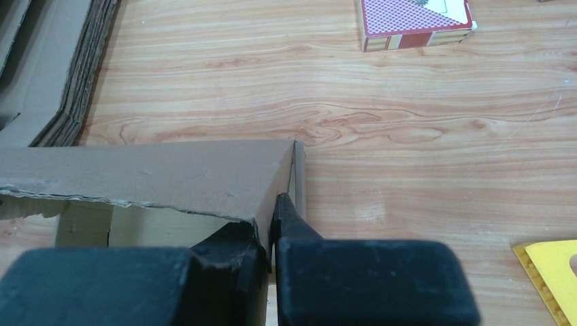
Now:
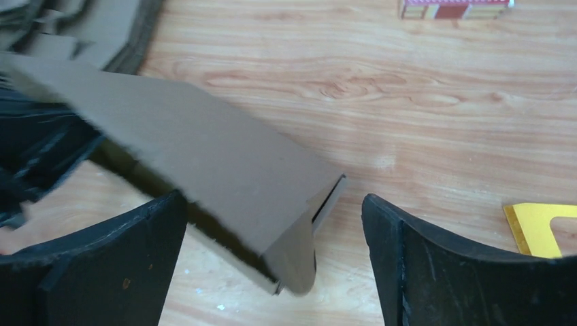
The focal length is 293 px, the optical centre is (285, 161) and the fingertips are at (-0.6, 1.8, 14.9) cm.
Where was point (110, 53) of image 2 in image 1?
[40, 126]
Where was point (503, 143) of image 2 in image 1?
[497, 174]
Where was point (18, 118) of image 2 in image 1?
out of view
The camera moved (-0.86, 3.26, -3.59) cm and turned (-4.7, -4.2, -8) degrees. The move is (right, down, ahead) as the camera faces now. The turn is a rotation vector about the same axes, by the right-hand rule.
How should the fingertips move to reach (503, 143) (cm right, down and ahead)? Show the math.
In image 1: (497, 174)
Lens distortion: small
Without the rotation = (497, 174) rotated by (4.7, 4.2, 8) degrees = (528, 183)
Parallax in y = 183 - 143 = 40 px
Pixels from centre = 183 - 161 = 22 px
Depth = (focal length · move down - pixels from centre · move ahead) / parallax = (293 · 3.26 - 22 · (-3.59)) / 40 = (955.18 - (-78.98)) / 40 = 1034.16 / 40 = 25.9 cm
Right of the camera ≈ 19.6 cm
Down from the camera ≈ -1.6 cm
From the fingertips = (right, down, depth) - fingertips = (19.6, -1.6, 25.9) - (-0.6, 1.8, 14.9) = (20.2, -3.4, 11.0) cm
If I closed now, would that point be between the fingertips? no
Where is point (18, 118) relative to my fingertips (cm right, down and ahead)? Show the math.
In image 1: out of view, so can't triangulate
Depth by eye ≈ 17.1 cm
Right of the camera ≈ -15.8 cm
Down from the camera ≈ -2.5 cm
From the fingertips = (right, down, depth) - fingertips = (-15.8, -2.5, 17.1) - (-0.6, 1.8, 14.9) = (-15.2, -4.3, 2.2) cm
If I closed now, would that point be between the fingertips? no
